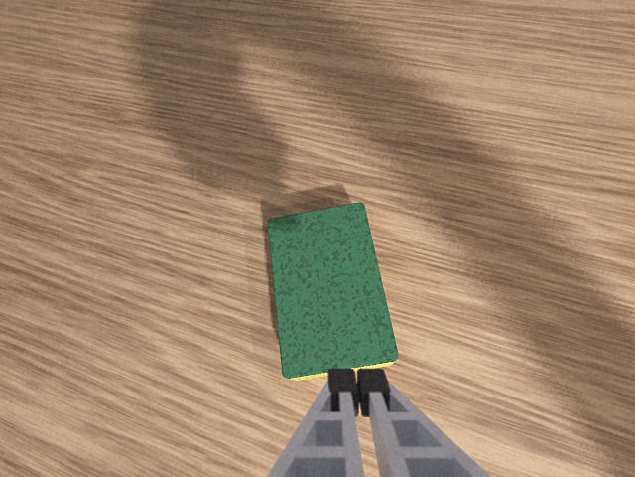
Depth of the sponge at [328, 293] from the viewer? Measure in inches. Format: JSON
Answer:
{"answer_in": 9.4}
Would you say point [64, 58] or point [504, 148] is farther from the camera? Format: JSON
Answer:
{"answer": "point [64, 58]"}
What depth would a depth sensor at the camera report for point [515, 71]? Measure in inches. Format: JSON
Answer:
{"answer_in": 13.6}
